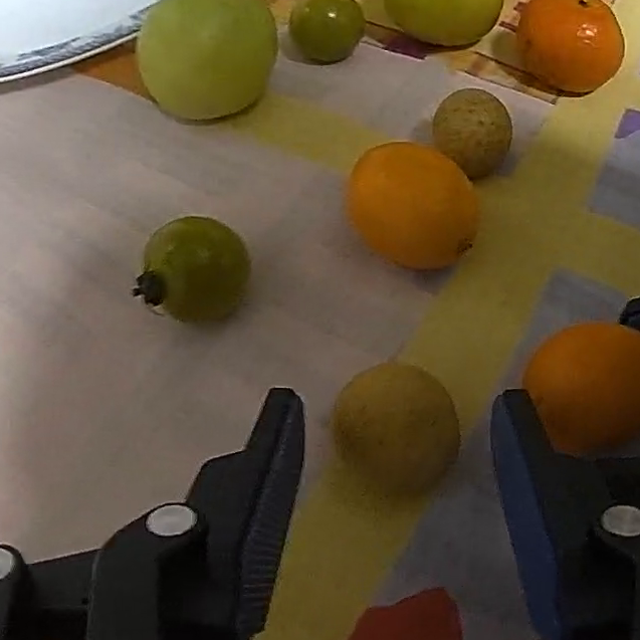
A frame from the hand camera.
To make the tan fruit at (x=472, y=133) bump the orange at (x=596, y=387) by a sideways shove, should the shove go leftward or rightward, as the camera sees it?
rightward

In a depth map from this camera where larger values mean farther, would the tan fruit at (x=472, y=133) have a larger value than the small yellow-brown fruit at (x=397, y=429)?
yes

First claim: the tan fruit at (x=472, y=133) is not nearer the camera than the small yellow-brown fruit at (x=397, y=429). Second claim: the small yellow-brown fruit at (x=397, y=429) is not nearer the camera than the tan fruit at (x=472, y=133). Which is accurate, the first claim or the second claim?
the first claim

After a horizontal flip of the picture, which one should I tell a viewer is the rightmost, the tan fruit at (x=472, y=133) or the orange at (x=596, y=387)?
the tan fruit

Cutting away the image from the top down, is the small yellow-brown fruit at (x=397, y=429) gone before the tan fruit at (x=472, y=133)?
no

